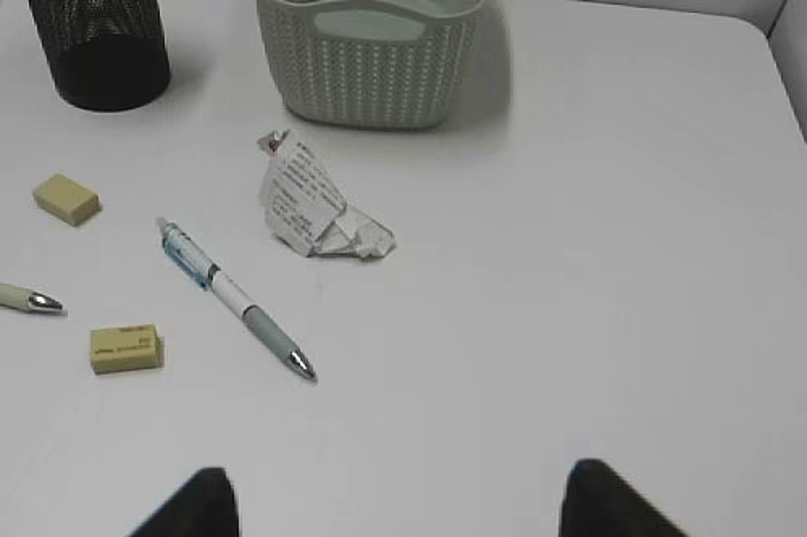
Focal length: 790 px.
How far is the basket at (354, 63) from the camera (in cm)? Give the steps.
Physical size ≈ 12.6 cm
Opposite edges: (270, 64), (468, 64)
Size in pixels = 468 − 270 = 198 px
Depth = focal length × physical size ÷ size in pixels = 790 × 12.6 ÷ 198 = 50.3 cm
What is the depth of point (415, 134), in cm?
53.6
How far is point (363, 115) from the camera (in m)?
0.522
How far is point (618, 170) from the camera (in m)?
0.526
